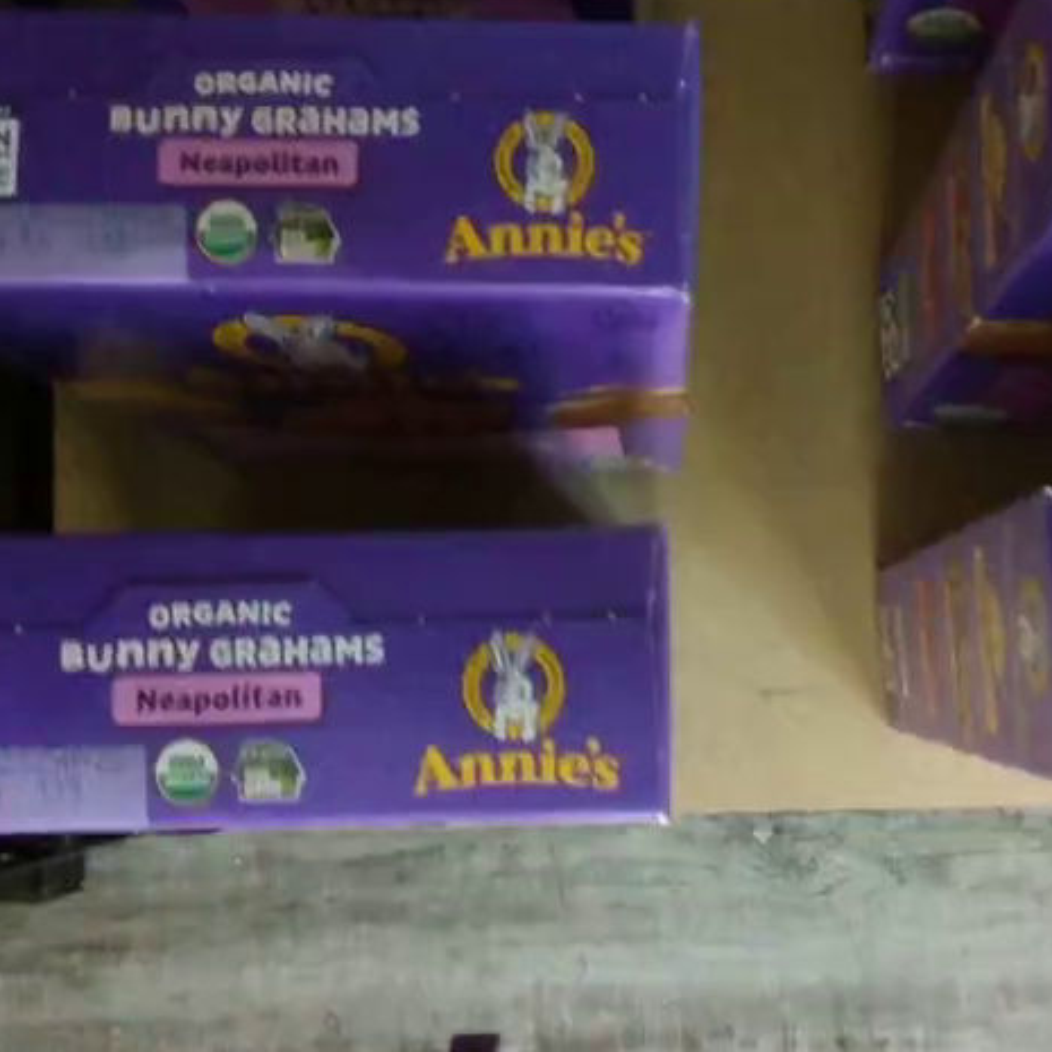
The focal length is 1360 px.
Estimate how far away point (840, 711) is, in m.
0.403
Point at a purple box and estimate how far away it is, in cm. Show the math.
Pixel: (116, 684)
Edge pixels: (265, 539), (269, 826)
Span in pixels = sqrt((269 - 265)^2 + (826 - 539)^2) = 287 px
Real span ≈ 4.4 cm
Depth = focal length * real span / span in pixels = 1360 * 4.4 / 287 = 20.9 cm
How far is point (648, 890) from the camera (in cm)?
46.7
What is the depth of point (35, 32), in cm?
22.1
